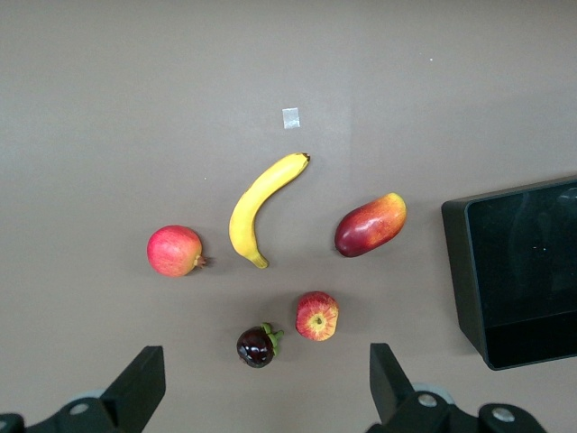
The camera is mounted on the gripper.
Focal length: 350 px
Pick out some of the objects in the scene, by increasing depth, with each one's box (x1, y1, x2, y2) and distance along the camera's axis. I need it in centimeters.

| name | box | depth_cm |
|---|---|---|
| red apple | [334, 193, 407, 257] | 49.5 |
| red apple | [147, 226, 206, 277] | 49.8 |
| red apple | [296, 291, 339, 341] | 50.7 |
| yellow banana | [229, 152, 310, 269] | 52.4 |
| black plastic bin | [442, 176, 577, 370] | 55.3 |

